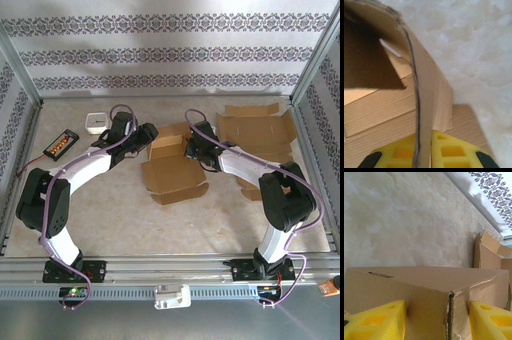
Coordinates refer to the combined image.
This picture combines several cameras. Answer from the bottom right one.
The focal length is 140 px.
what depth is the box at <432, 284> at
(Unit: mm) 95 millimetres
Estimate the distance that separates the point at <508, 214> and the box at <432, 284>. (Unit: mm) 573 millimetres
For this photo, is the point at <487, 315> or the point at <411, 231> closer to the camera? The point at <487, 315>
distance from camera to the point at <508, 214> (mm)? 532 millimetres
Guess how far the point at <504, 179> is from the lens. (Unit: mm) 385 millimetres
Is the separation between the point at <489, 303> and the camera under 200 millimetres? Yes
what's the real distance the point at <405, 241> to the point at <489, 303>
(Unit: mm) 181 millimetres
